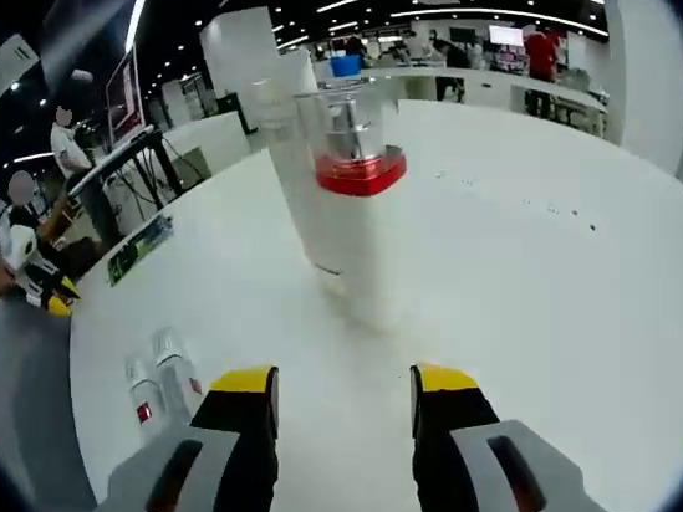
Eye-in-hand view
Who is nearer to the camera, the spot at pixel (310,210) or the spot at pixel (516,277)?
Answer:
spot at pixel (310,210)
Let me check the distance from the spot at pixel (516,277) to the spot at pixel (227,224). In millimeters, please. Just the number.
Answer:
376
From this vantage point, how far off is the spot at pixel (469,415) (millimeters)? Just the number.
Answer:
65
